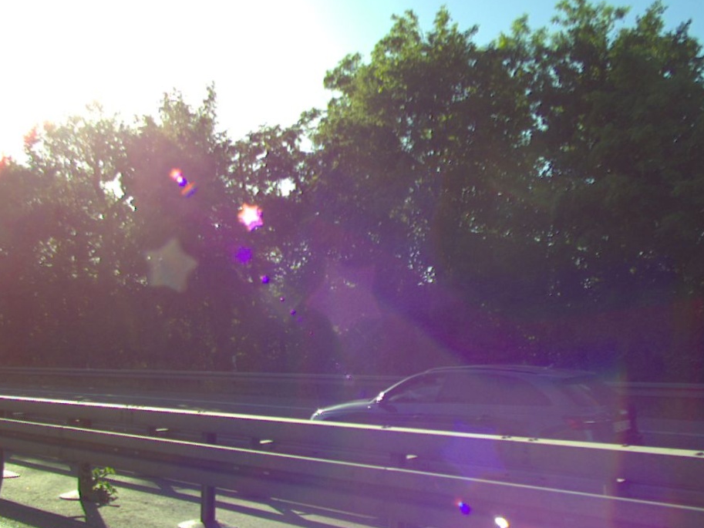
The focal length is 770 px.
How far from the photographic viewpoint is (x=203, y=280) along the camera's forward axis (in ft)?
103

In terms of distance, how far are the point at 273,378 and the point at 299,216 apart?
614 cm

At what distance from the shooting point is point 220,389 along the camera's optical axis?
89.8 feet

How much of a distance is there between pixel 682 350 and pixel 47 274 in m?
31.0

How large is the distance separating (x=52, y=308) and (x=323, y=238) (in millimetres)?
16664

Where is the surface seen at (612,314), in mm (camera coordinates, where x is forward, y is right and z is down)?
(21262, 7068, 1382)

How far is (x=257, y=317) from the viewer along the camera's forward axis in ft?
101

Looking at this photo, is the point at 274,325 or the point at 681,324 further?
the point at 274,325

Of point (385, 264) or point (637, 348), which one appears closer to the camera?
point (637, 348)

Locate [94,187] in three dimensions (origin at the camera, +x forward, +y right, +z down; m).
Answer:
(44.35, -14.92, -4.26)

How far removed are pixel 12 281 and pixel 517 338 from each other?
2854 centimetres

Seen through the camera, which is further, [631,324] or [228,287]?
[228,287]

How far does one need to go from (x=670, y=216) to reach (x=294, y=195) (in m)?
15.0

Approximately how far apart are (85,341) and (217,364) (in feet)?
27.3

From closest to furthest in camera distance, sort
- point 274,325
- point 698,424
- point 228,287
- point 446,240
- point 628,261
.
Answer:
point 698,424
point 628,261
point 446,240
point 274,325
point 228,287

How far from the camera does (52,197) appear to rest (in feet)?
132

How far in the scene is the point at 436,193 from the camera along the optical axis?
25.7 m

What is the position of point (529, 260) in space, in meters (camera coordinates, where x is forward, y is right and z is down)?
(22.09, 4.99, -0.05)

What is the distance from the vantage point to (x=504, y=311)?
2488cm

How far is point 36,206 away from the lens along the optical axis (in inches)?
1514

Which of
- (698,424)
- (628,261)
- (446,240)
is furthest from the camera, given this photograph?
(446,240)

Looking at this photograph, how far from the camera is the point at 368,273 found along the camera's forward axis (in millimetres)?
25894

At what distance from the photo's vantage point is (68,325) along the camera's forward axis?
39.3m
